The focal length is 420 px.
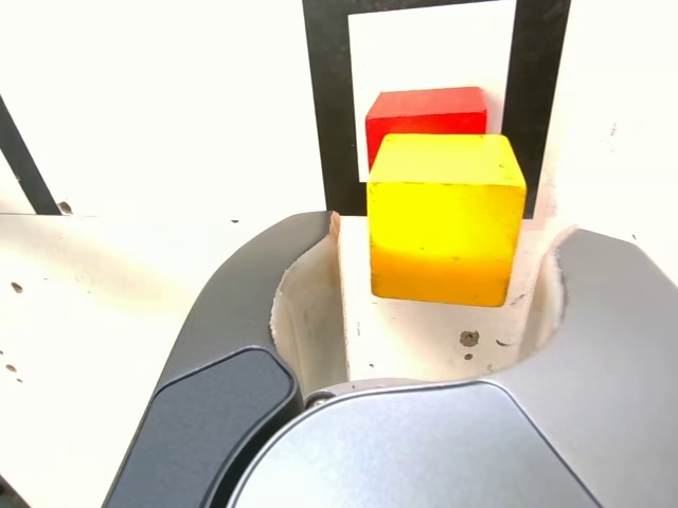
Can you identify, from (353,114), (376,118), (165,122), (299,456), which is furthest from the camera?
(165,122)

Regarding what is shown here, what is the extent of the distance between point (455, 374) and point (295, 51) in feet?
0.65

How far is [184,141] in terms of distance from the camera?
20.7 centimetres

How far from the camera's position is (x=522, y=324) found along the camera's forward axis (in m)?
0.22

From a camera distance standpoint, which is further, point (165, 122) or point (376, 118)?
point (165, 122)

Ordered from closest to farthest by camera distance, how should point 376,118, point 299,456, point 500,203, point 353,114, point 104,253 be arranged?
point 299,456 < point 500,203 < point 376,118 < point 353,114 < point 104,253

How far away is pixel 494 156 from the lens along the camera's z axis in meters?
0.12

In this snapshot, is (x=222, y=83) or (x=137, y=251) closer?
(x=222, y=83)

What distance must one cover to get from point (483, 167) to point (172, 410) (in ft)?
0.30

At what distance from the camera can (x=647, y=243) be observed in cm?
18.3

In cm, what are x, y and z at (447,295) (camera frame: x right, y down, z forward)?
(3.3, 1.2, 12.1)

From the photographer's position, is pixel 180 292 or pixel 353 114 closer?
pixel 353 114

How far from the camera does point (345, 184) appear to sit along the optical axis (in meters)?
0.20

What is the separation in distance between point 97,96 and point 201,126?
5.6 centimetres

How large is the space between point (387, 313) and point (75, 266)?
21.0 centimetres

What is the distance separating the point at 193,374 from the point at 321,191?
0.14 m

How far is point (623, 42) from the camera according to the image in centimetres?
14.7

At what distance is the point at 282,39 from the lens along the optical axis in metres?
0.17

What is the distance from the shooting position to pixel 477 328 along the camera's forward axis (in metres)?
0.23

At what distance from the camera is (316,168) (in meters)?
0.20

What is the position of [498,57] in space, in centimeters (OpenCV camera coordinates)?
(6.3, -7.6, 15.8)

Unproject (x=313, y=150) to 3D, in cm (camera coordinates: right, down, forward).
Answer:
(-1.1, -4.9, 19.5)

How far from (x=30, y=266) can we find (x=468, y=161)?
12.05 inches
